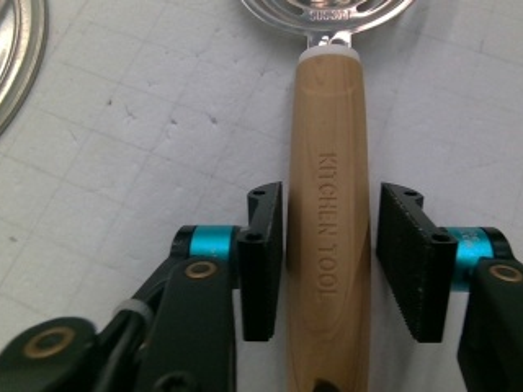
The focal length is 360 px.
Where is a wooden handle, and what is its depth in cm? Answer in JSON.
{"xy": [329, 188], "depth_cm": 8.8}
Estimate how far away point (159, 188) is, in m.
0.117
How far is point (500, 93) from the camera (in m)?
0.123
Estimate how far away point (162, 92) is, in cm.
12.7
